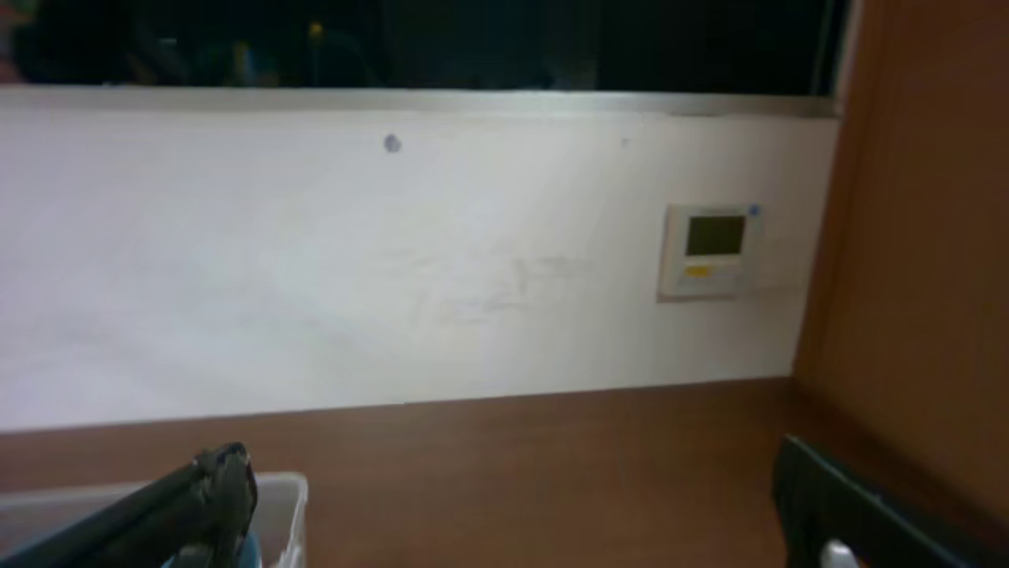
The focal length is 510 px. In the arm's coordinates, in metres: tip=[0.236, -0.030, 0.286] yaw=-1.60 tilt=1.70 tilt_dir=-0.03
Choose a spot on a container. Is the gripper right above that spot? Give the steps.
Container: pixel (37, 511)
Going straight down, the gripper lands: below the image
Offset right in the image ≈ -0.324 m
Offset up in the image ≈ 0.209 m
Image right, in the arm's axes = (cos(yaw), sin(yaw)) = (cos(-1.60), sin(-1.60)) = (-0.029, -1.000)
Image up, in the arm's axes = (-sin(yaw), cos(yaw)) = (1.000, -0.029)
Move = offset right × image right + offset up × image up = -0.324 × (-0.029, -1.000) + 0.209 × (1.000, -0.029) = (0.218, 0.318) m
New position = tip + move = (0.236, -0.030) + (0.218, 0.318) = (0.454, 0.288) m
Length of the move = √(0.218² + 0.318²) = 0.386 m
Lined up (within 0.02 m)? 0.386 ≥ 0.02, so no
